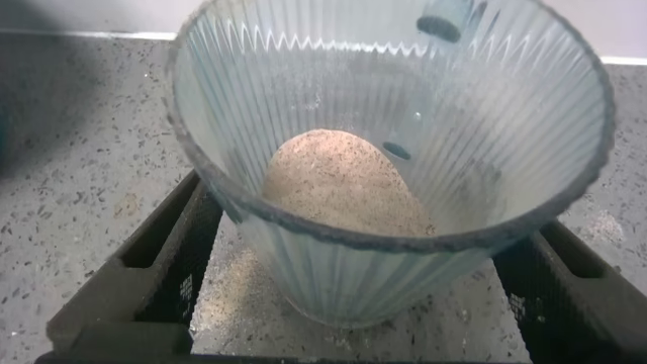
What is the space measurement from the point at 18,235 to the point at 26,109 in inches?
3.47

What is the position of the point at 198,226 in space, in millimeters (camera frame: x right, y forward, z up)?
(-35, 93, -12)

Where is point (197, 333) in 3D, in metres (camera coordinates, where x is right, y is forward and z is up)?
(-0.050, 0.133, -0.060)

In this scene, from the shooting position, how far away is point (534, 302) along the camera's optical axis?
83 mm

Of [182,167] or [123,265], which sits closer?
[123,265]

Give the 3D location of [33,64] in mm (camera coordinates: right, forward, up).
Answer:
(-193, 218, 81)

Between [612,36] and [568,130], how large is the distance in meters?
0.224

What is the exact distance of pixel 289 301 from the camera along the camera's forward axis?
138mm

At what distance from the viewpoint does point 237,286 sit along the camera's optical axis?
14.3cm

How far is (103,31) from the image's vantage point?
238 mm

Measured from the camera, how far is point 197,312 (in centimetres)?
13.8

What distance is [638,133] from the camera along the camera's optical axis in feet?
0.646

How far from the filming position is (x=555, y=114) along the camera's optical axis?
75 mm

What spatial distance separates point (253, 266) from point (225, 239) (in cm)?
1.9

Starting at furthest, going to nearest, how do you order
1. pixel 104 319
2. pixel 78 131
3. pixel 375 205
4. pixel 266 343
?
1. pixel 78 131
2. pixel 375 205
3. pixel 266 343
4. pixel 104 319

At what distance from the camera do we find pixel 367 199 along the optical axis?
0.163m

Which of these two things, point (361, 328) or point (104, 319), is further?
point (361, 328)

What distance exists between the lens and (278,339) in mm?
133

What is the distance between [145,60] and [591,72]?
243mm

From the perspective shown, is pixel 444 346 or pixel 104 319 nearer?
pixel 104 319

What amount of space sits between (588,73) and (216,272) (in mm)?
143

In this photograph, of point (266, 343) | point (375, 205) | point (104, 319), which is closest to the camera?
point (104, 319)

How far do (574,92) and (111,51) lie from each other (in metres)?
0.266
